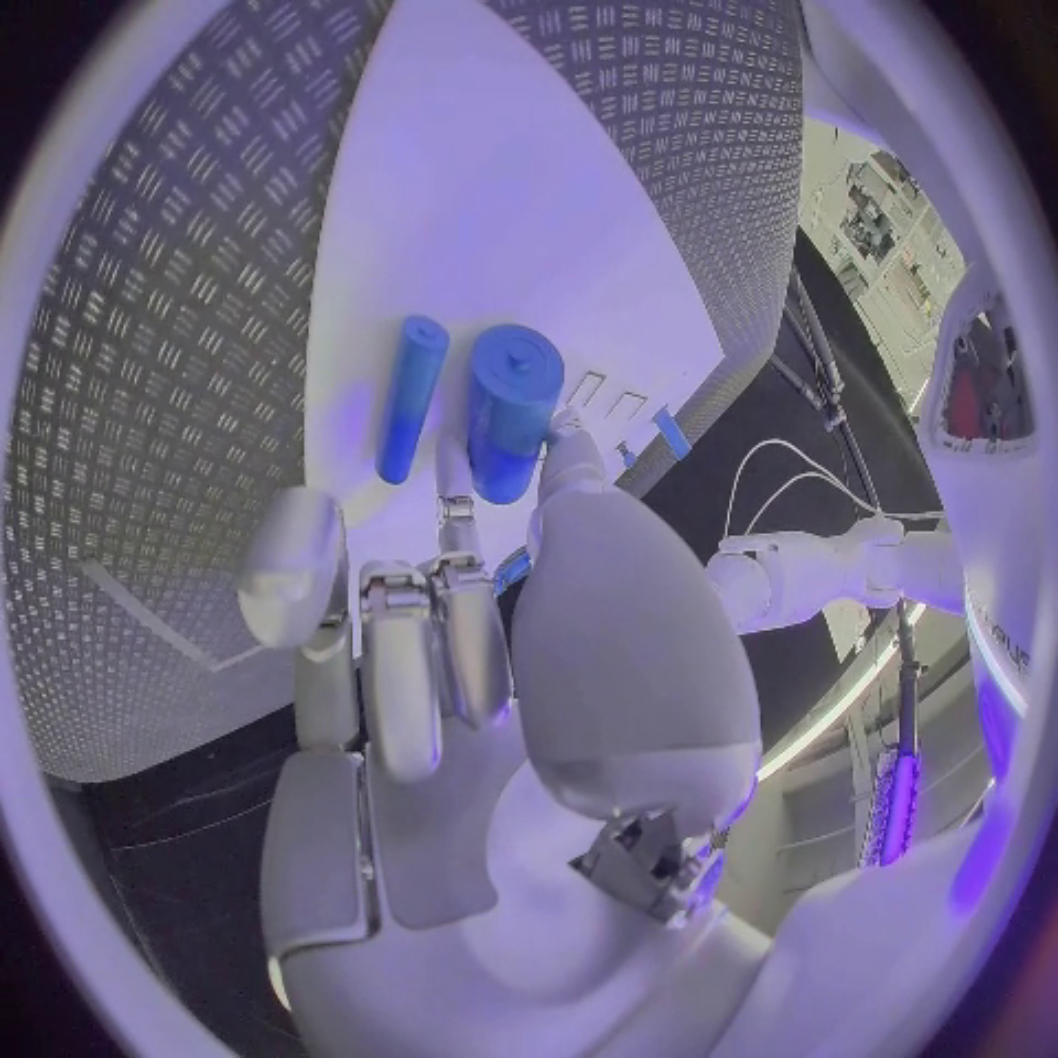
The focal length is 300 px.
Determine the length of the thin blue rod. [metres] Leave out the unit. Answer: 0.053
